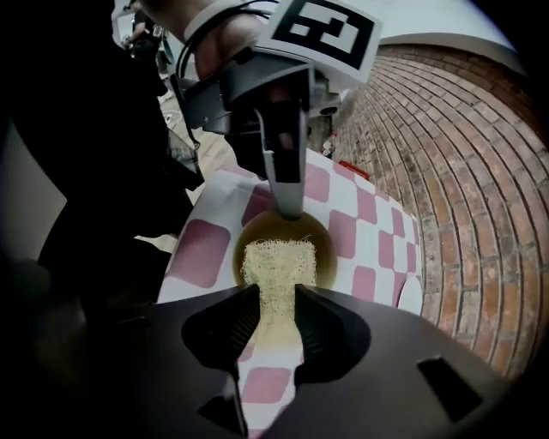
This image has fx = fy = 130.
**Question:** Okay, the spot at pixel 379,260 versus the spot at pixel 355,176: which one's closer to the camera? Use a full sentence.
**Answer:** Between the spot at pixel 379,260 and the spot at pixel 355,176, the one that comes first in depth is the spot at pixel 379,260.

**Question:** Can you measure the spot at pixel 277,184 to the spot at pixel 379,260? A rough figure will do. Use a full sentence.
**Answer:** Measured in 3D, the distance from the spot at pixel 277,184 to the spot at pixel 379,260 is 28 cm.

**Question:** What is the distance between the camera and the spot at pixel 302,249? A rough figure will do. Use a full sentence.
**Answer:** The camera sees the spot at pixel 302,249 at a depth of 13 cm.

**Question:** Between the spot at pixel 355,176 and the spot at pixel 330,145, how far is it? A rough figure will do. Use a full sentence.
**Answer:** In the real scene, the spot at pixel 330,145 and the spot at pixel 355,176 are separated by 138 cm, point to point.

